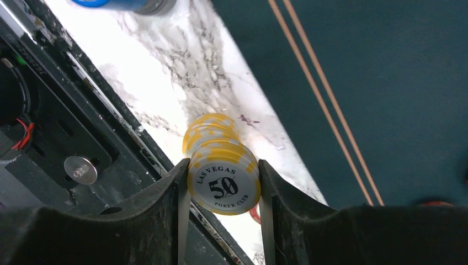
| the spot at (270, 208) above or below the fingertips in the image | below |
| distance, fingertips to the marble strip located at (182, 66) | 7 cm |
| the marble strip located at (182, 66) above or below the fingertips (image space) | above |
